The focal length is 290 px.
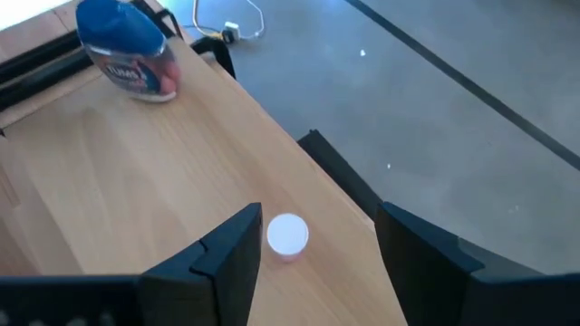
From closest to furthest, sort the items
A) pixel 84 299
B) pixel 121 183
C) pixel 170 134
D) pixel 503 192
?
pixel 84 299 → pixel 121 183 → pixel 170 134 → pixel 503 192

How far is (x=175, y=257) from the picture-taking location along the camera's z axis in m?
0.066

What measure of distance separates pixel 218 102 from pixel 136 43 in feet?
0.292

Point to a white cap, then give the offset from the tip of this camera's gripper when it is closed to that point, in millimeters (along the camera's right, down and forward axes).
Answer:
(287,236), offset (-16, 27, 74)

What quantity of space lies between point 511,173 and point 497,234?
0.326 meters

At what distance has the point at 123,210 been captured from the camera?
249 mm

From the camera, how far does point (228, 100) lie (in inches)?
11.76

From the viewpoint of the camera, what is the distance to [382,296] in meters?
0.227

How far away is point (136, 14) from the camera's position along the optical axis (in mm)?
232

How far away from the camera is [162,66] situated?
0.258m

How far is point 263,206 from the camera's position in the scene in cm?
25.4

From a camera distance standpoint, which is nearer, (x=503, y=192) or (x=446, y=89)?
(x=503, y=192)

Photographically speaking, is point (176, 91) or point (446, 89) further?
point (446, 89)

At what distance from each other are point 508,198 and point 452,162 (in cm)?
28.1

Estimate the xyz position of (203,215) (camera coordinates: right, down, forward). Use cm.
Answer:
(-7.9, 4.5, 24.9)

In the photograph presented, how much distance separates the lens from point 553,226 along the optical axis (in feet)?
4.130

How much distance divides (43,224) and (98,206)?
223 millimetres

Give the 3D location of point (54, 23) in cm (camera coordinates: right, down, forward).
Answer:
(-44.9, -26.1, 54.1)
